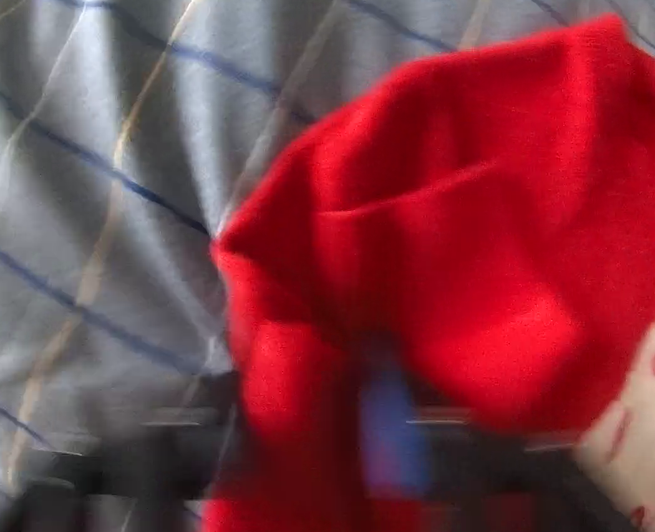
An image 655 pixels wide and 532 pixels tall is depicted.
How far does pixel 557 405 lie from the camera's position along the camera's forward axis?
0.335 feet

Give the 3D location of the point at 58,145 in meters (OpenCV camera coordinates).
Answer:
(-0.079, -0.035, 0.088)

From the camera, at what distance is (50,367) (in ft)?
0.28

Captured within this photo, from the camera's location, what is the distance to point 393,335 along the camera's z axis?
0.11 meters

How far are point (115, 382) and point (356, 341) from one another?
2.70 inches

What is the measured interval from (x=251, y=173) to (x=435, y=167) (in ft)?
0.17

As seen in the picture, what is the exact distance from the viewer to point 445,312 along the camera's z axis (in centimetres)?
11.0

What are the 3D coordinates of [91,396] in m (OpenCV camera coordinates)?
(-0.065, 0.038, 0.088)

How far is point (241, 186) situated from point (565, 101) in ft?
0.36

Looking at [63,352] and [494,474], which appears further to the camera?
[63,352]

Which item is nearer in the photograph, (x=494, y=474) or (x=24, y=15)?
(x=494, y=474)

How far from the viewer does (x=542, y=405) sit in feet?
0.33

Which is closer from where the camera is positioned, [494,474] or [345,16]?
[494,474]

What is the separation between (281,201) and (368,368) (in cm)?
5.1

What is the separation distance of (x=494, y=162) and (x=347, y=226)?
5.1 centimetres

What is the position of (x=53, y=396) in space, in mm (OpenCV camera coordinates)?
(-79, 40, 86)

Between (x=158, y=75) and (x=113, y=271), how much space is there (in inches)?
2.25

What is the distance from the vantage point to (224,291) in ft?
0.31

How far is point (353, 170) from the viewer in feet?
0.33

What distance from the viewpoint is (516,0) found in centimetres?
10.3

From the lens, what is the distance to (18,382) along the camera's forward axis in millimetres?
84
